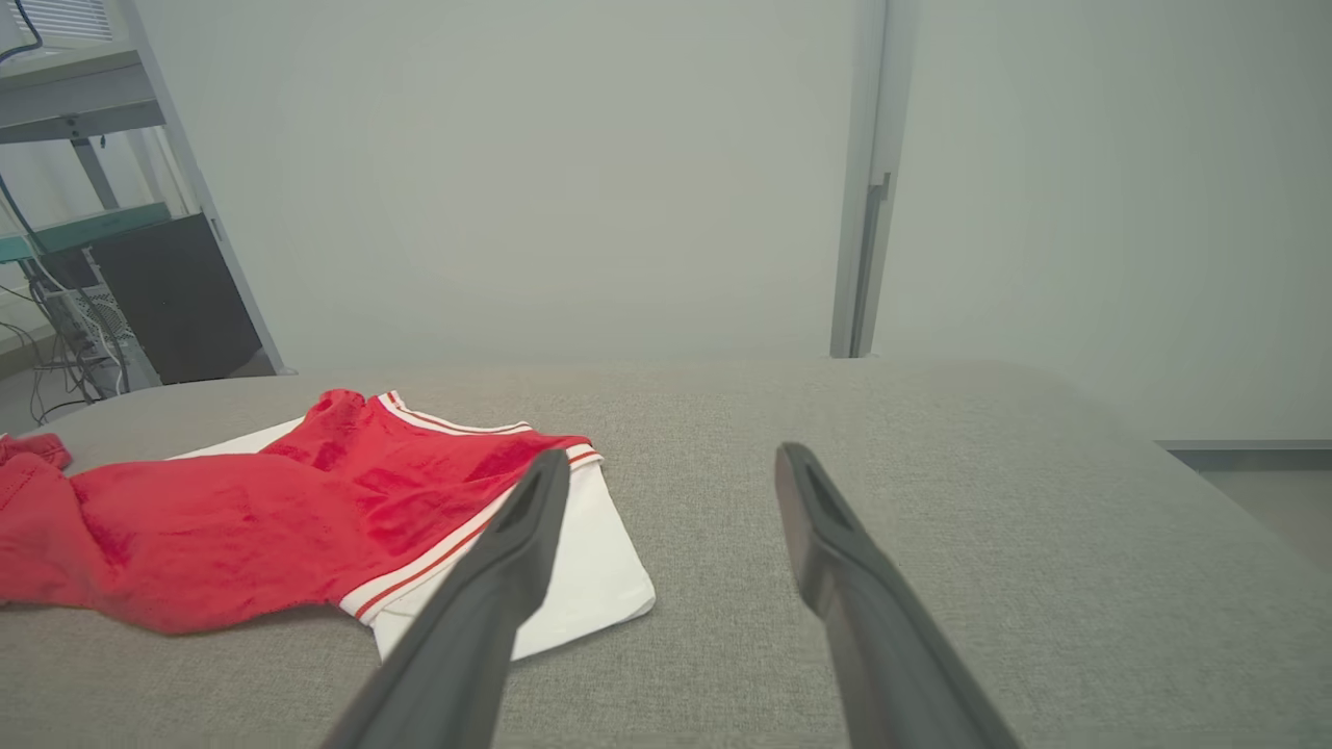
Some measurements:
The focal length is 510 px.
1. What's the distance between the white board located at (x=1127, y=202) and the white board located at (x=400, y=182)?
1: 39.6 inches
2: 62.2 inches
1
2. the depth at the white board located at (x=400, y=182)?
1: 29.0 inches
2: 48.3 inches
1
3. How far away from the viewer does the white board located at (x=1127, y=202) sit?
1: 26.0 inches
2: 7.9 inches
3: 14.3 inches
1
